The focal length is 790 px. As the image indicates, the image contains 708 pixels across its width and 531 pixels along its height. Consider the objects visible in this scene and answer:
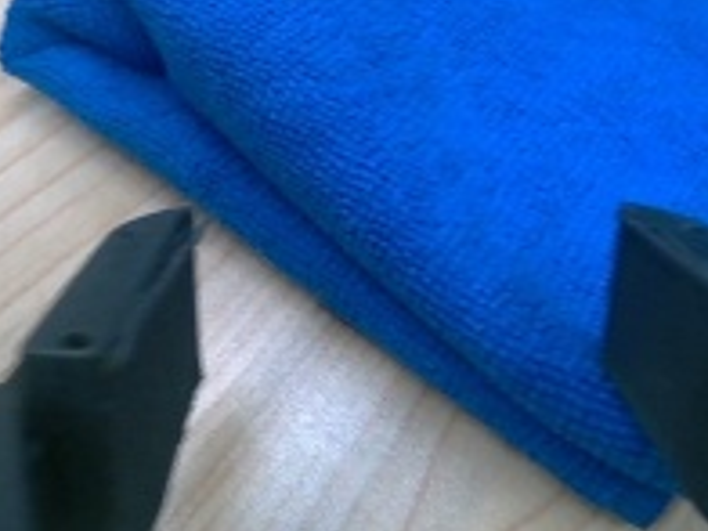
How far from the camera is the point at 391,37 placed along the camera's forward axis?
13.5 cm

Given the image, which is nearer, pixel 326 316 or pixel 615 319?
pixel 615 319

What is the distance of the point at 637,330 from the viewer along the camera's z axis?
90 mm

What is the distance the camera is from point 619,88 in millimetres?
143

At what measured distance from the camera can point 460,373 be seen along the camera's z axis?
12.4 centimetres

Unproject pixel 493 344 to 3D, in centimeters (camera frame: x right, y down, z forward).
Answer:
(2.0, 1.1, 11.7)

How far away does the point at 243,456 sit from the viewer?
12.2cm

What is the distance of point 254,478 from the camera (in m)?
0.12

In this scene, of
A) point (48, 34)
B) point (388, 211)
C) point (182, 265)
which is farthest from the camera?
point (48, 34)

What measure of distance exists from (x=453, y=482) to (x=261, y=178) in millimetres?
59

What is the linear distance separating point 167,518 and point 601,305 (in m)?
0.07

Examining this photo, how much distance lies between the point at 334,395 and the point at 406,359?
13mm

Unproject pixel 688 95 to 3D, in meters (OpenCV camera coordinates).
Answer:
(0.061, -0.031, 0.145)

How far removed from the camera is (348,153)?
0.12 m

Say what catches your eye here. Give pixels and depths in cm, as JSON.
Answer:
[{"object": "cloth", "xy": [572, 95], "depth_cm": 14.0}]

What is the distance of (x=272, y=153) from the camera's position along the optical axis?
0.13 metres

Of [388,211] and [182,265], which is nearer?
[182,265]

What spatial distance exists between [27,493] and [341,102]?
0.08 metres
